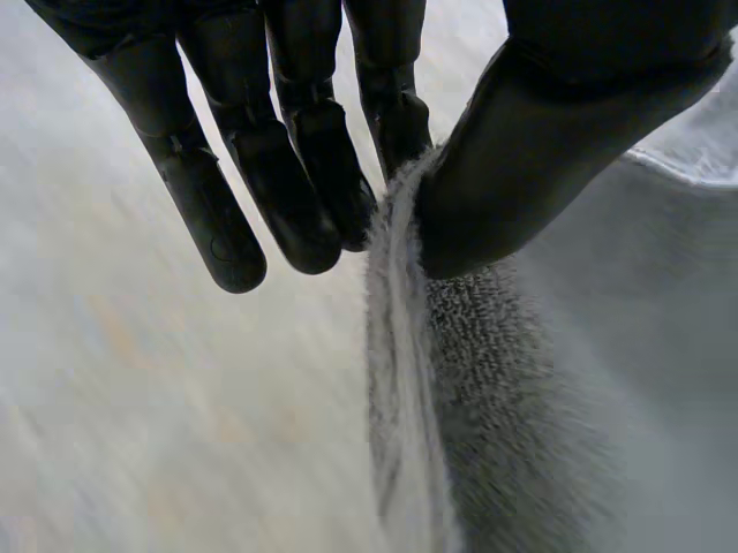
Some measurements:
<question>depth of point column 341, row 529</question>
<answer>45.7 centimetres.</answer>
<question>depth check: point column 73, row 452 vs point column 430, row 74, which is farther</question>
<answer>Point column 430, row 74.</answer>
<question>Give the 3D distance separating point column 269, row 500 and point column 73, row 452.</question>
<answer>23.2 centimetres.</answer>
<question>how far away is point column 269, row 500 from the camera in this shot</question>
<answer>46.2 centimetres.</answer>
